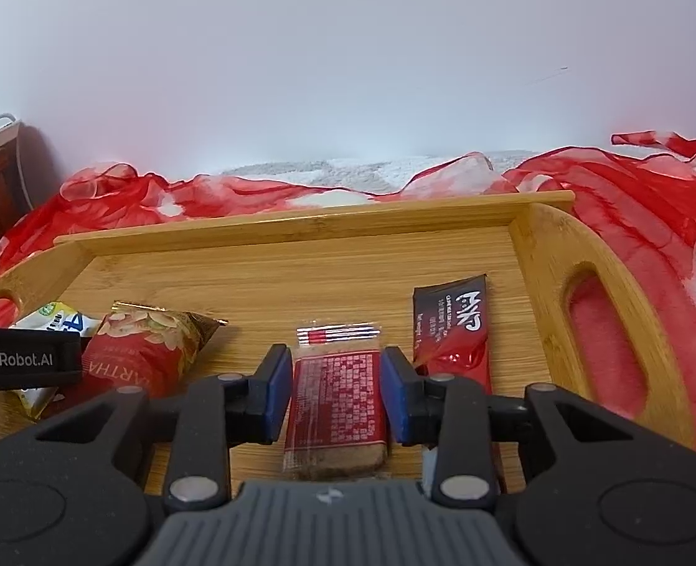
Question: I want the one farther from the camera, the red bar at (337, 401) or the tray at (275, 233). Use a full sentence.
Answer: Between the red bar at (337, 401) and the tray at (275, 233), the more distant from the lens is the tray.

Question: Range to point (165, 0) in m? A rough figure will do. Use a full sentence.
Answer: Point (165, 0) lies at roughly 0.42 m from the camera.

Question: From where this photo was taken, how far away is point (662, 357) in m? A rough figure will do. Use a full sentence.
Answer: Point (662, 357) is at a depth of 0.13 m.

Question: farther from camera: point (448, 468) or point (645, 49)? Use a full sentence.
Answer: Of point (448, 468) and point (645, 49), the more remote from the camera is point (645, 49).

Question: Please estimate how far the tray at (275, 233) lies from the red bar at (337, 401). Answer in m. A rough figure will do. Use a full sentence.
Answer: The straight-line distance between the tray at (275, 233) and the red bar at (337, 401) is 0.15 m.

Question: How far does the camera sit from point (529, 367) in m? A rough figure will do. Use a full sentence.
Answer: Point (529, 367) is at a depth of 0.18 m.

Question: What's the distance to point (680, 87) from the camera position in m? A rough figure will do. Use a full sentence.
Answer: Point (680, 87) lies at roughly 0.40 m from the camera.

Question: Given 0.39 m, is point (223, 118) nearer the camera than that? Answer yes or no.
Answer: No.

